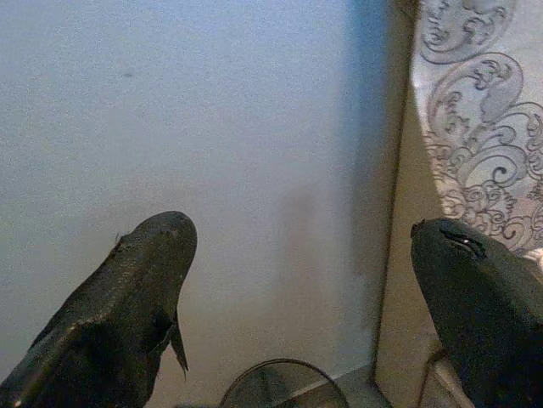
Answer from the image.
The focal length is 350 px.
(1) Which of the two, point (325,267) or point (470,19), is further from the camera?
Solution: point (325,267)
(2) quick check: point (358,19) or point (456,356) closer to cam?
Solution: point (456,356)
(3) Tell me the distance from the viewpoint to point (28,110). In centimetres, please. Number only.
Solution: 38.6
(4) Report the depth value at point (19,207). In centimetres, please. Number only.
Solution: 42.8
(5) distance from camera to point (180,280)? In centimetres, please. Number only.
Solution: 9.0
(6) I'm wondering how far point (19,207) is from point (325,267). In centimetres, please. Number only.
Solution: 47.4
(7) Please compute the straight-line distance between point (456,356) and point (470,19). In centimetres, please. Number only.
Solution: 44.0
